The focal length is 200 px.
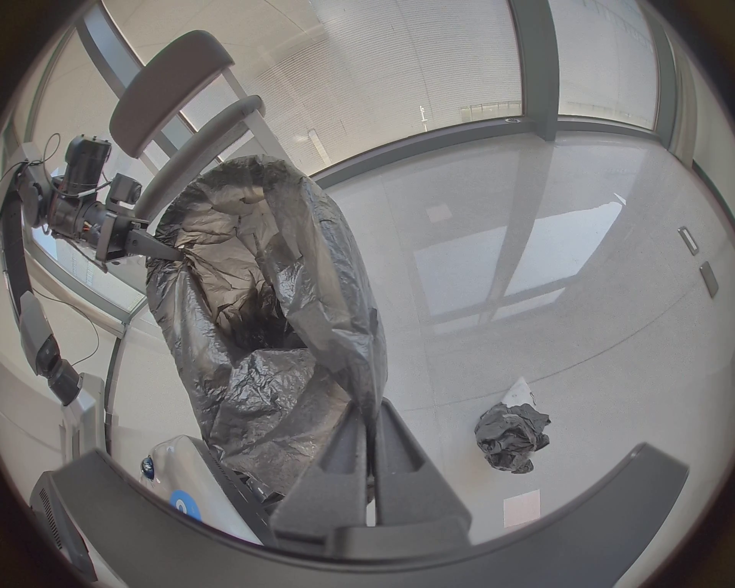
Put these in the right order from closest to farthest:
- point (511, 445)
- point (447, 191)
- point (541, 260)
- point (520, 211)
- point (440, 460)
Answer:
point (511, 445) → point (440, 460) → point (541, 260) → point (520, 211) → point (447, 191)

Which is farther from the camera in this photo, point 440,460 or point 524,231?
point 524,231

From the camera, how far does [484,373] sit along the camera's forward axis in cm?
31.0

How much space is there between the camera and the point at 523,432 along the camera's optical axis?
0.149 metres

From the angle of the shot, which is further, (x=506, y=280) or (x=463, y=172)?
(x=463, y=172)

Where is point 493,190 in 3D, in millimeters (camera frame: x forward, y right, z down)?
(498, 387, -313)

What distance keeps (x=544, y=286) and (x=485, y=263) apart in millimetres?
142

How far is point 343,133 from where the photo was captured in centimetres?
70.8

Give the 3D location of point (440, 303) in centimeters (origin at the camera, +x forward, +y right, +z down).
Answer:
(40.8, 15.8, 2.2)

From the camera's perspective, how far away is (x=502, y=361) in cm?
30.7

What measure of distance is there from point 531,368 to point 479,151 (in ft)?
2.617

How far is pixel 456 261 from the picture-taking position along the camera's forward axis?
440 millimetres

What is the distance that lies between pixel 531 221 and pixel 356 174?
70.8cm

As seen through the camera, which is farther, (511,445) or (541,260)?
(541,260)

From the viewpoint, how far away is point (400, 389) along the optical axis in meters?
0.359

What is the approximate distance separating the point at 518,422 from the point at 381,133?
39.80 inches

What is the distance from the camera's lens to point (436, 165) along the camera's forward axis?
0.655 metres

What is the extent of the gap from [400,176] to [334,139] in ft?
1.140

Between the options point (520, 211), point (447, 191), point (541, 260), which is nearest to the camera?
point (541, 260)

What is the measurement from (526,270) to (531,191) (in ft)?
0.991

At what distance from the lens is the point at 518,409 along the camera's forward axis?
17.4cm

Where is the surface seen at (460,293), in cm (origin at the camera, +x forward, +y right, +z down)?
(40.0, 20.2, 0.1)

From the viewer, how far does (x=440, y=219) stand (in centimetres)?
52.0
